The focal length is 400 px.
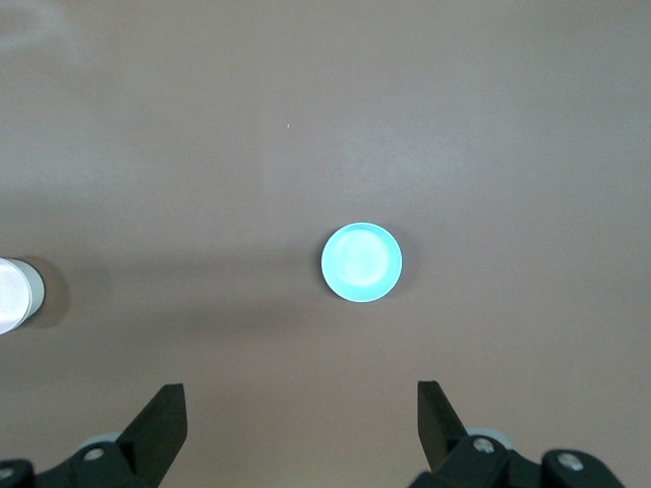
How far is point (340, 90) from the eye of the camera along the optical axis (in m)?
0.60

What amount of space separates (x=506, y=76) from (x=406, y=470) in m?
0.66

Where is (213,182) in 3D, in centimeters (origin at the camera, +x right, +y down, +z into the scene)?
(-18.2, -10.0, 62.2)

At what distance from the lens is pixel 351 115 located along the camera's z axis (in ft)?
1.99

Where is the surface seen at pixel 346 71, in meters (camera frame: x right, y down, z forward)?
(0.028, -0.265, 0.598)

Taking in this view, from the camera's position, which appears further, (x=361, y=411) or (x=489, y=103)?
(x=361, y=411)

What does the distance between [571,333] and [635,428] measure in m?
0.20

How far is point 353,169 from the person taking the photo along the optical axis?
616 mm

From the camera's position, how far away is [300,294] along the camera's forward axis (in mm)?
641

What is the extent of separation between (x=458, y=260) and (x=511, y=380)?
0.22 metres

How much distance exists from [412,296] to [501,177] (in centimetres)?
23.4

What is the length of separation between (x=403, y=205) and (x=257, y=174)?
0.769 feet

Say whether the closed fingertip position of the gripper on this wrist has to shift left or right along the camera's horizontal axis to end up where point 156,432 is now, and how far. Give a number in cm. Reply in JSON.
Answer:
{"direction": "left", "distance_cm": 4.4}

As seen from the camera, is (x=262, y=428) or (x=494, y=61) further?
(x=262, y=428)

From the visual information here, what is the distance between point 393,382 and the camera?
0.66 metres

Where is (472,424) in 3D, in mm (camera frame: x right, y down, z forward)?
(244, 303, 661)

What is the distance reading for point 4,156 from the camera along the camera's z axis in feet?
2.04

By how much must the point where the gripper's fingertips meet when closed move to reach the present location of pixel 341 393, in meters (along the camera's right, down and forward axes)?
(0.033, 0.190, 0.496)

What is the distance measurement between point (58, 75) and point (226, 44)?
0.27 m

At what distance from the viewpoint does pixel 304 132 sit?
2.002ft

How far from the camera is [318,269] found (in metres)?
0.64

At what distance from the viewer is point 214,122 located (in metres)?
0.61

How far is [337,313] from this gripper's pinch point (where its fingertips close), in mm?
484

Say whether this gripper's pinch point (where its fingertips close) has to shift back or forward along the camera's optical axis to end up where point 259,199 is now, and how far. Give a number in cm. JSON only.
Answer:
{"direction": "forward", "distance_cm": 46.0}

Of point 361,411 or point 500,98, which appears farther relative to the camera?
point 361,411
